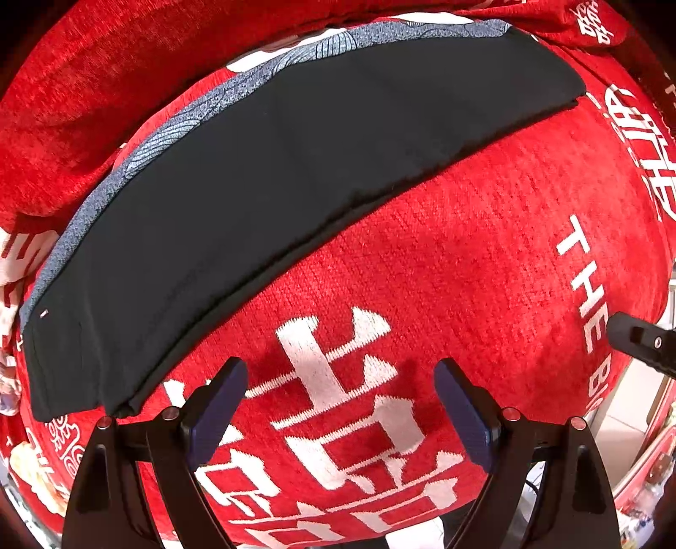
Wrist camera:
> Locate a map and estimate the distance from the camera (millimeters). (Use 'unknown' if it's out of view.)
unknown
> How far off is the red blanket at pixel <465, 262> from whoever took this picture? (Use 'unknown' if it's out of view.)
The red blanket at pixel <465, 262> sits about 141mm away.
> Estimate how far from the lens the blue-grey patterned strip at pixel <178, 131> is. (Use 'unknown' if it's out of view.)
150mm.
